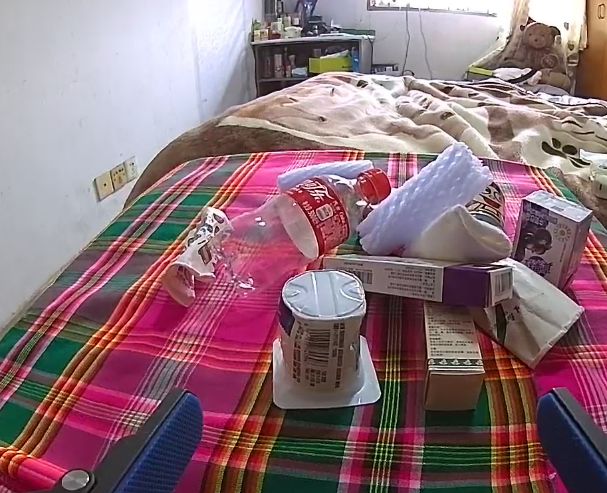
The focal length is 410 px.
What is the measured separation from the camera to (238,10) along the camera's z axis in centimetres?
213.2

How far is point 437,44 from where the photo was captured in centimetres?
243.7

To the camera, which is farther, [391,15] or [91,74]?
[391,15]

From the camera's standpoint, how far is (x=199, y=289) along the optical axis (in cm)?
33.0

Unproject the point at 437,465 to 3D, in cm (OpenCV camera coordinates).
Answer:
(6.2, 10.7, 17.1)

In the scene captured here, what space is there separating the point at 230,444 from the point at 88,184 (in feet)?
4.64

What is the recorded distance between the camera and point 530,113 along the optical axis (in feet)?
2.91

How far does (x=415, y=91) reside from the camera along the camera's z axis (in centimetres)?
136.4

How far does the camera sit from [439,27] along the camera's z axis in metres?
2.38

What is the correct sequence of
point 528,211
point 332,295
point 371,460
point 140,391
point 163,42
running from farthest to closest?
1. point 163,42
2. point 528,211
3. point 140,391
4. point 332,295
5. point 371,460

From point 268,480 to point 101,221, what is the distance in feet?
4.83

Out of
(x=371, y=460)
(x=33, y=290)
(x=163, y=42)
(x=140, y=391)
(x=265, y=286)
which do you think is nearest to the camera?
(x=371, y=460)

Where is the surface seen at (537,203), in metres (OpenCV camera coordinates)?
(0.170, -0.034, 0.265)

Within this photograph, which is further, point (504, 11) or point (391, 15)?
point (391, 15)

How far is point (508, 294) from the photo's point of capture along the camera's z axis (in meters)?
0.22

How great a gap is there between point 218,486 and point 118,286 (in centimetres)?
22.3

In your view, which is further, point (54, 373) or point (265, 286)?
point (265, 286)

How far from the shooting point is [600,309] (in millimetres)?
255

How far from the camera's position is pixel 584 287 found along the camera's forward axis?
28.2 cm

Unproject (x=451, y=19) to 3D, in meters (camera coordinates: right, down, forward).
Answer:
(0.922, -1.559, 2.331)

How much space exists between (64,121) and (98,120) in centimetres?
17.4

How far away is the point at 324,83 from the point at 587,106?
110.3cm

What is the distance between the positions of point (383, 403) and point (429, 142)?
2.268 feet
